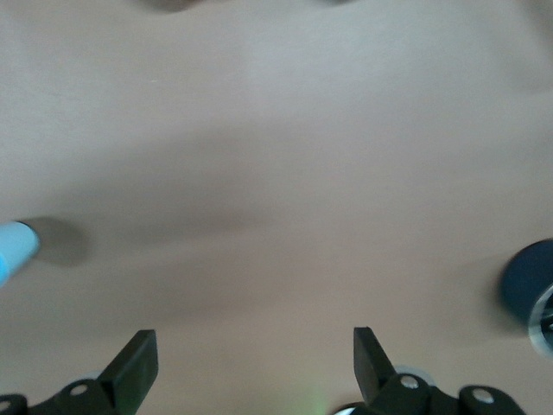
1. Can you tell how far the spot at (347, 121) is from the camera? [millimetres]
About 462 mm
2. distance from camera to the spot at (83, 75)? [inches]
About 17.2 in
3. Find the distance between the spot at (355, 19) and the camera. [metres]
About 0.421 m
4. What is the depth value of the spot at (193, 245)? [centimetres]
About 52.1 cm
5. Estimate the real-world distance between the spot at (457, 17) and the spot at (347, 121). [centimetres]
About 18.5 cm
